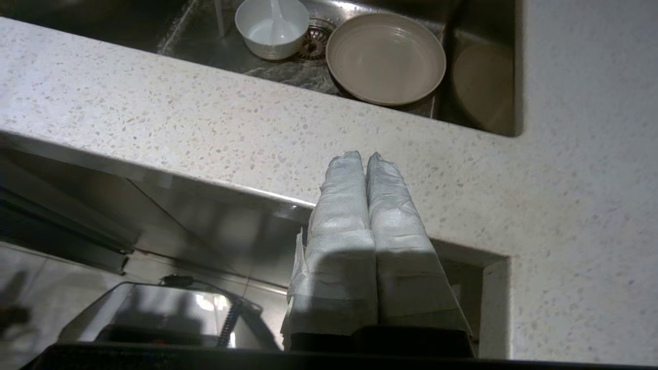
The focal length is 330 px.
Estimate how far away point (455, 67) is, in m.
0.519
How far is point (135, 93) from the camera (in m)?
0.262
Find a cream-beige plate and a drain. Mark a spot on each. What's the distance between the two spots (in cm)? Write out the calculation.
Cream-beige plate: at (384, 52), depth ≈ 57.9 cm
Drain: at (321, 29), depth ≈ 59.8 cm
Offset in the image plane ≈ 12.2 cm
Depth offset = 59.8 - 57.9 = 1.9 cm
Straight-line distance = √(offset in the image plane² + depth offset²) = √(12.2² + 1.9²) = 12.3 cm
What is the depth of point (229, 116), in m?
0.259
